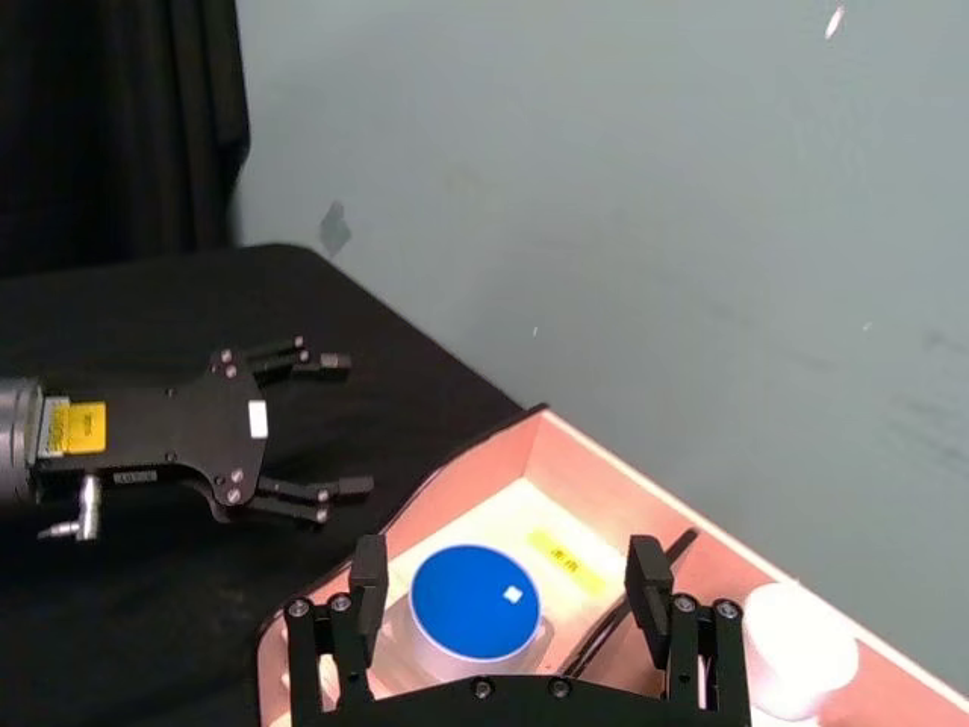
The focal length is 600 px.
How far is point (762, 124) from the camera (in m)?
0.377
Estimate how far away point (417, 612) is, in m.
0.227
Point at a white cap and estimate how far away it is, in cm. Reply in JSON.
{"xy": [795, 652], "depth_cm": 18.4}
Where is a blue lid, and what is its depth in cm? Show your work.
Position in the image: (473, 597)
Edges: (412, 602), (539, 602)
Size in the image = 539 − 412 = 127 px
Actual size ≈ 5.0 cm
Distance = focal length × actual size ÷ size in the image = 600 × 5.0 ÷ 127 = 23.6 cm
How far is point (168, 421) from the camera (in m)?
0.285
